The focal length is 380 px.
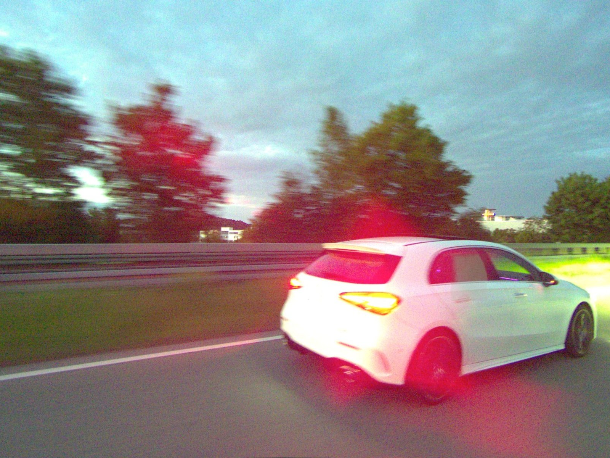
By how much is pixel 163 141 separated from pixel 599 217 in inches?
1980

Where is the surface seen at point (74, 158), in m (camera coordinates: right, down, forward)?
(-10.03, -2.97, 15.97)

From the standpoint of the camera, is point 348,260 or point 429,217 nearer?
point 348,260

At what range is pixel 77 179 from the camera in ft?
57.1

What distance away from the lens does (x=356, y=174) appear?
26.7m

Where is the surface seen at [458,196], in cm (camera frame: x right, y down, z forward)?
(1195, -243, 2992)

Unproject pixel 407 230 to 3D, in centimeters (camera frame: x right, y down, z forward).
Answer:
(790, 13, 2927)

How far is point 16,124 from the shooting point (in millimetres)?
14928

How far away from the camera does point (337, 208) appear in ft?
84.7

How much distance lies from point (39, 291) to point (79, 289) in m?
1.10

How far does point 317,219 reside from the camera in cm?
2499

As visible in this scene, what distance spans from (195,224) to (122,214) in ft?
13.3

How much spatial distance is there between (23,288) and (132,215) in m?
13.2

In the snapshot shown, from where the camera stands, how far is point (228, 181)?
2149cm

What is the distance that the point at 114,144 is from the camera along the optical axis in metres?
18.4

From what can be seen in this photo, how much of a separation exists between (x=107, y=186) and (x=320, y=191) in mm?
12631

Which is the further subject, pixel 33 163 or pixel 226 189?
pixel 226 189

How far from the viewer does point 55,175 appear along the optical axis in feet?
57.8

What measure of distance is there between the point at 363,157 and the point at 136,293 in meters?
23.0

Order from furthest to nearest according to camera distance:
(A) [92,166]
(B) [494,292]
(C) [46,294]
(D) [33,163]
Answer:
(A) [92,166] → (D) [33,163] → (C) [46,294] → (B) [494,292]

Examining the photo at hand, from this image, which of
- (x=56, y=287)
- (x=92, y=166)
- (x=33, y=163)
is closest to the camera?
(x=56, y=287)

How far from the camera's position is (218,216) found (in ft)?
70.1

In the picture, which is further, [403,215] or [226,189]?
[403,215]
